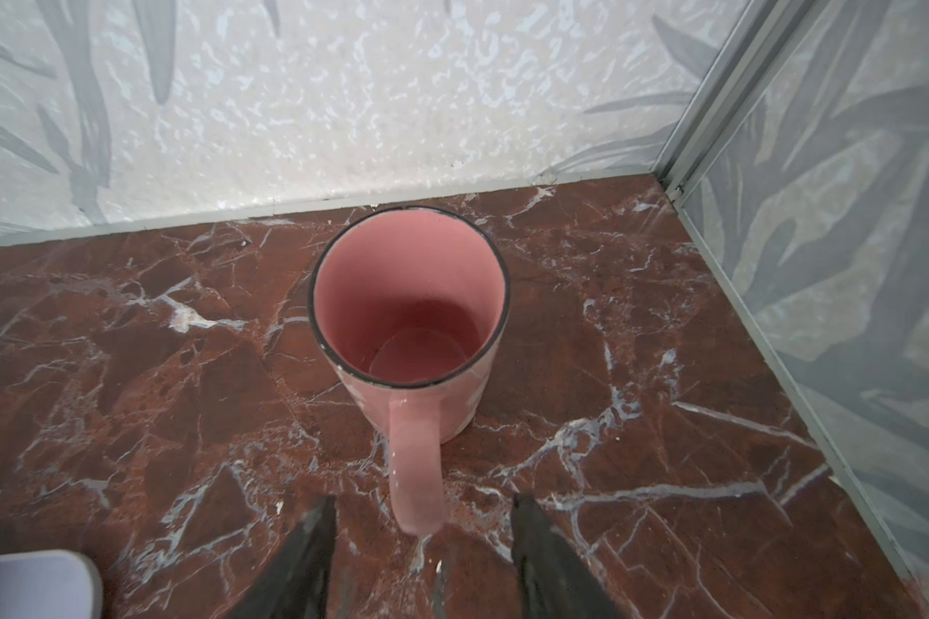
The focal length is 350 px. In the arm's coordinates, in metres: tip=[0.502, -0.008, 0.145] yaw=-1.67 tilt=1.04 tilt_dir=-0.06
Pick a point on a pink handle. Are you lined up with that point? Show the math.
Pink handle: at (416, 466)
Going straight down, the gripper lands at: (420, 520)
Error right in the image ≈ 0.000 m
Error up in the image ≈ 0.015 m
Image right, in the arm's axes = (cos(yaw), sin(yaw)) = (cos(-1.67), sin(-1.67)) = (-0.099, -0.995)
Image up, in the arm's axes = (-sin(yaw), cos(yaw)) = (0.995, -0.099)
Move = error right × image right + error up × image up = 0.000 × (-0.099, -0.995) + 0.015 × (0.995, -0.099) = (0.015, -0.001) m
New position = tip + move = (0.502, -0.008) + (0.015, -0.001) = (0.517, -0.009) m
Length of the move = √(0.015² + (-0.001)²) = 0.015 m
Lined up (within 0.02 m)? 0.015 < 0.02, so yes
